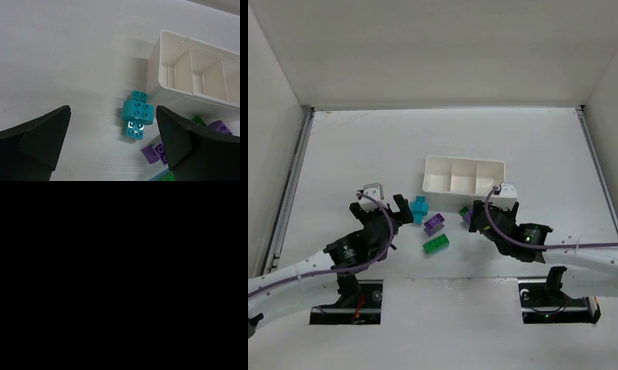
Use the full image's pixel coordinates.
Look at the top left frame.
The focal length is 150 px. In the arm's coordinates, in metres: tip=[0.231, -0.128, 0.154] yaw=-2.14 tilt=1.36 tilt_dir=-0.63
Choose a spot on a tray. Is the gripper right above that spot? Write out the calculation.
Tray: pixel (155, 72)
Going straight down, the gripper lands at: (99, 135)
Offset right in the image ≈ 0.095 m
Offset up in the image ≈ 0.108 m
Image right, in the arm's axes = (cos(yaw), sin(yaw)) = (cos(-2.14), sin(-2.14)) = (-0.539, -0.842)
Image up, in the arm's axes = (-sin(yaw), cos(yaw)) = (0.842, -0.539)
Move = offset right × image right + offset up × image up = 0.095 × (-0.539, -0.842) + 0.108 × (0.842, -0.539) = (0.040, -0.138) m
Goal = tip + move = (0.231, -0.128) + (0.040, -0.138) = (0.271, -0.266) m
Distance to move = √(0.040² + (-0.138)²) = 0.144 m
Lined up (within 0.02 m)? 0.144 ≥ 0.02, so no
